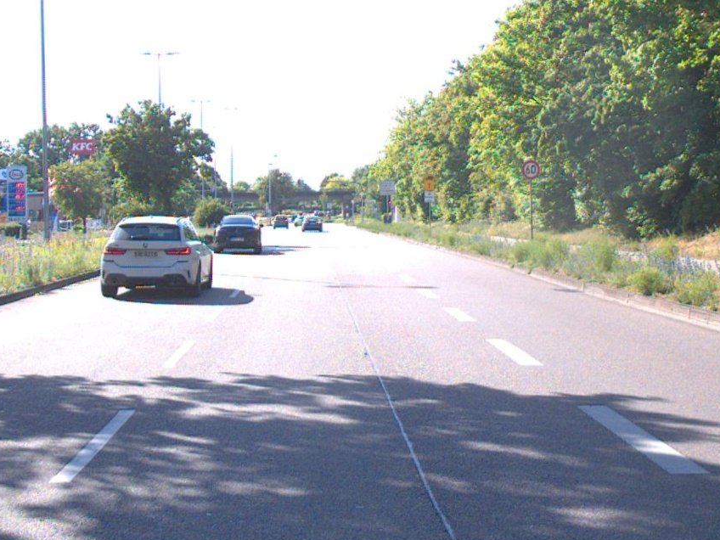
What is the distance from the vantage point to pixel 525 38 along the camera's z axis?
167 ft

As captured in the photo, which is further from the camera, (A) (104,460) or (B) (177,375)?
(B) (177,375)

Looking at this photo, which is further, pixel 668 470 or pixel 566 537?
pixel 668 470

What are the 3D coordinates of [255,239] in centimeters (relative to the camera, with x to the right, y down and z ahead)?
(-400, -115, 5284)

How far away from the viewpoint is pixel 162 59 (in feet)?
255

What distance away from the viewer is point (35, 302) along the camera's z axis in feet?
78.1

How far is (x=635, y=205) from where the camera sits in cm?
4476

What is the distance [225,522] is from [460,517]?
3.92ft

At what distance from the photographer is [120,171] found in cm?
6772

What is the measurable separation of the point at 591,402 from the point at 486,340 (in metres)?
5.63

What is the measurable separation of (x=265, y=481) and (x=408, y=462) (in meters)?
0.99

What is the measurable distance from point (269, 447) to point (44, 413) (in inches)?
98.0

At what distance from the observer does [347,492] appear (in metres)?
7.70

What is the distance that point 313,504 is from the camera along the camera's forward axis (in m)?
7.47

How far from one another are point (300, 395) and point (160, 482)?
3.83 metres

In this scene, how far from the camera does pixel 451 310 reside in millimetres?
21973

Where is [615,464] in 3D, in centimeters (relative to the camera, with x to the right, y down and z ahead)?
(159, 114, 853)

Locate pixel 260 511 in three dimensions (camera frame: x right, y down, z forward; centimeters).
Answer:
(-51, 119, 718)

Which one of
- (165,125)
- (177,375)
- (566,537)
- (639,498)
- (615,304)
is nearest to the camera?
(566,537)

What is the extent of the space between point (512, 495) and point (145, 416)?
151 inches

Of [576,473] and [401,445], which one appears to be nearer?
[576,473]

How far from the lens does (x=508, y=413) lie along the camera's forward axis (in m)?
10.7

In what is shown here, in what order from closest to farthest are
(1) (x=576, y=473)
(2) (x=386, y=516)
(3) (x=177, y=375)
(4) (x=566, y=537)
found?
(4) (x=566, y=537), (2) (x=386, y=516), (1) (x=576, y=473), (3) (x=177, y=375)
